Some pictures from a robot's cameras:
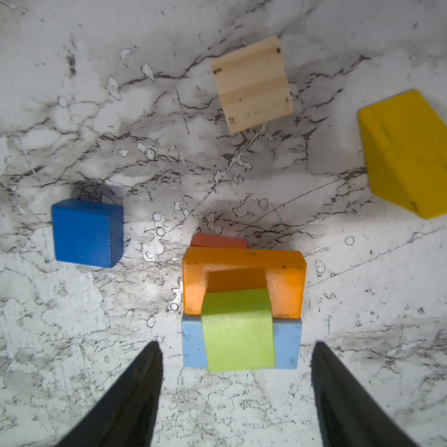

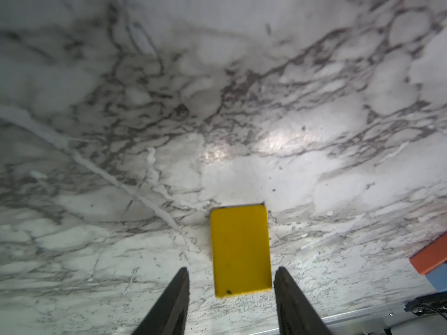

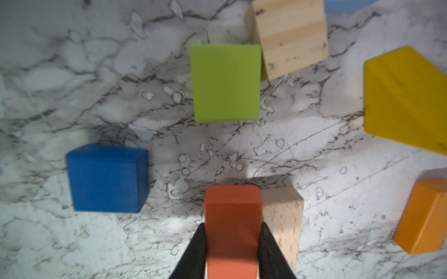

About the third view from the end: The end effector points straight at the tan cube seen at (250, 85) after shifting 0.7 centimeters to the right and 8.6 centimeters up.
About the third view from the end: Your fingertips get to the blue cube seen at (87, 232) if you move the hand 7.5 centimeters to the left, 2.3 centimeters up and 4.9 centimeters forward.
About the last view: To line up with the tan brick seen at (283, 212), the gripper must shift right.
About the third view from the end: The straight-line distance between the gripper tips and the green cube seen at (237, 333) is 1.3 centimeters.
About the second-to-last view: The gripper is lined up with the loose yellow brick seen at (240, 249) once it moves 0.6 centimeters to the right and 1.5 centimeters up.
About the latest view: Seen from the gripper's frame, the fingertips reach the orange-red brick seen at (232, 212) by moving 0.2 centimeters to the right, 2.3 centimeters up and 0.5 centimeters back.
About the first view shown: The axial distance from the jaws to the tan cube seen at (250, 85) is 5.7 centimeters.
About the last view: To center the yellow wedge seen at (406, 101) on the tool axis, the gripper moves 8.8 centimeters to the right and 7.1 centimeters up.
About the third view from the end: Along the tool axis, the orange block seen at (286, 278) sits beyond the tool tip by 3.0 centimeters.
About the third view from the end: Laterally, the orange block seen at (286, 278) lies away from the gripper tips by 2.4 centimeters to the right.
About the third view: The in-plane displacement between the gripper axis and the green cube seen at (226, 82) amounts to 0.1 centimeters to the left and 7.9 centimeters up.
